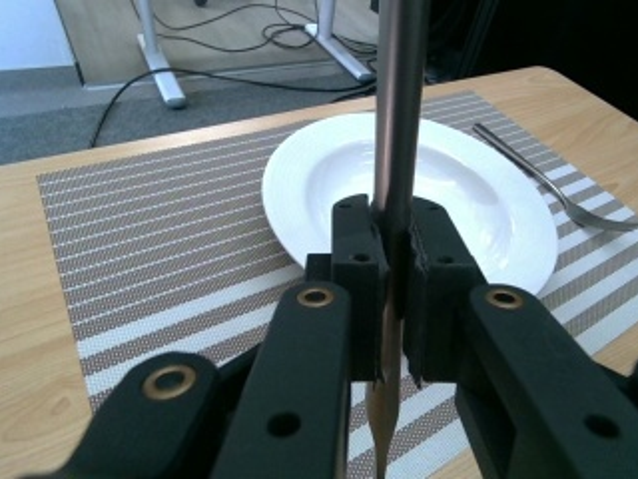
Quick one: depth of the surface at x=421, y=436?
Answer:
22.4 centimetres
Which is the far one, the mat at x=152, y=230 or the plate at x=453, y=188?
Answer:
the plate
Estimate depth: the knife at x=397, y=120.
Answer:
8.5 centimetres
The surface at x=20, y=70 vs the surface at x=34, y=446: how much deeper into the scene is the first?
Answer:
119.0 centimetres
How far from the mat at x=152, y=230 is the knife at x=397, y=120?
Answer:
25.4 centimetres
